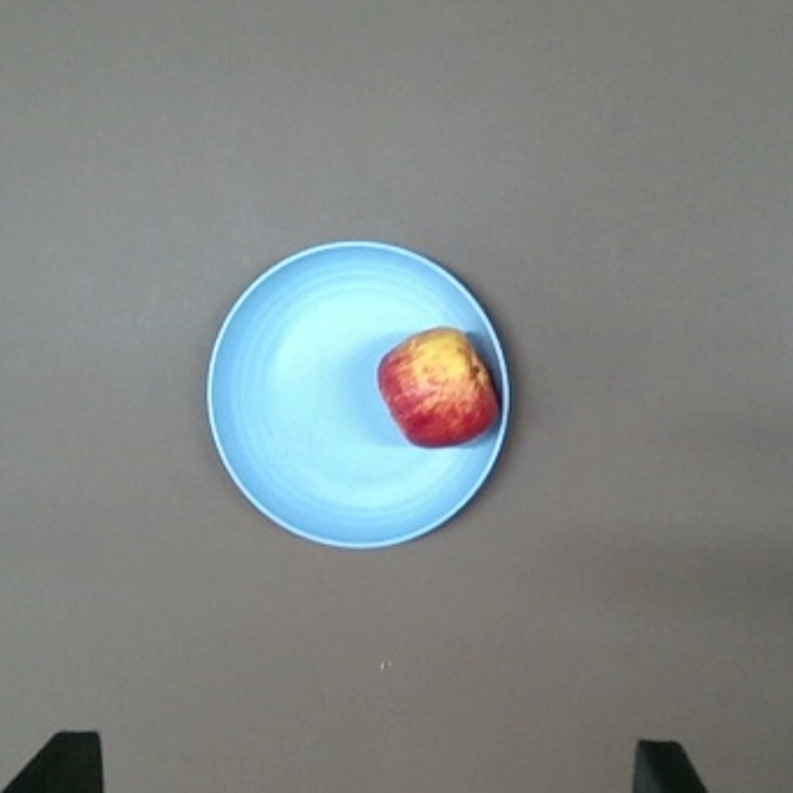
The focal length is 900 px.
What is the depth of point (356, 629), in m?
0.632
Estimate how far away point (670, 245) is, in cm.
58.1
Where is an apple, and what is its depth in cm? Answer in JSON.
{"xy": [438, 384], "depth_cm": 53.0}
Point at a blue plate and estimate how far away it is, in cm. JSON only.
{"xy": [305, 408], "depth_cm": 61.3}
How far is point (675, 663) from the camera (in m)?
0.608
